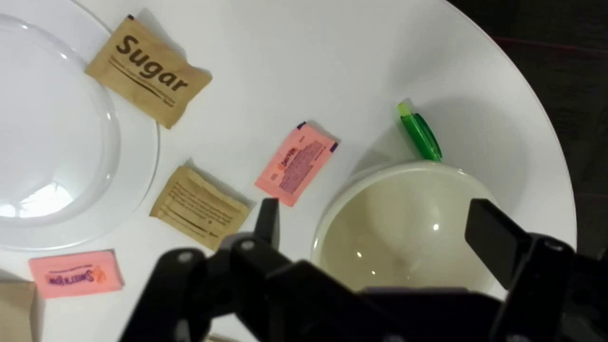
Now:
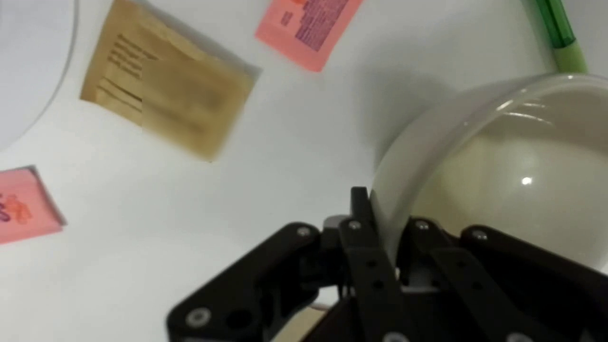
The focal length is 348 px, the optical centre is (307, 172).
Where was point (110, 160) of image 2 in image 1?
[159, 249]
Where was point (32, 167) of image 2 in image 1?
[112, 250]
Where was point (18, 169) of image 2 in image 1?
[104, 250]
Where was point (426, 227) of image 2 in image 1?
on the gripper
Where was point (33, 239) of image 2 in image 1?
[103, 292]
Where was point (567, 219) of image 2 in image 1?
hidden
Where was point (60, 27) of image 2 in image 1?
[146, 180]
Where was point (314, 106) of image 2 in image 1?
[289, 224]
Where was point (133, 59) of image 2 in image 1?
[182, 196]
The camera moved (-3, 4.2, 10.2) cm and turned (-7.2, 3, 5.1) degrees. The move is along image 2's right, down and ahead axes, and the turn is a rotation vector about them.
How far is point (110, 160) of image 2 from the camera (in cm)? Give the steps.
Match in image 1: (159, 249)
Lens distortion: small
Without the rotation = (159, 249) rotated by (7.2, -3, -5.1) degrees = (146, 219)
Parallax in y = 219 − 160 = 59 px
Pixels from centre = 219 − 172 = 47 px
Depth = (focal length × move down − pixels from centre × move ahead) / parallax = (348 × 4.2 − 47 × 10.2) / 59 = (1461.6 − 479.4) / 59 = 982.2 / 59 = 16.6 cm
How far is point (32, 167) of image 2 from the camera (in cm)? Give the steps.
Match in image 1: (112, 250)
Lens distortion: small
Without the rotation = (112, 250) rotated by (7.2, -3, -5.1) degrees = (98, 225)
Parallax in x = 98 − 32 = 66 px
Pixels from centre = 98 − 307 = -209 px
Depth = (focal length × move right − pixels from centre × move ahead) / parallax = (348 × (-3) − (-209) × 10.2) / 66 = (-1044 − (-2131.8)) / 66 = 1087.8 / 66 = 16.5 cm
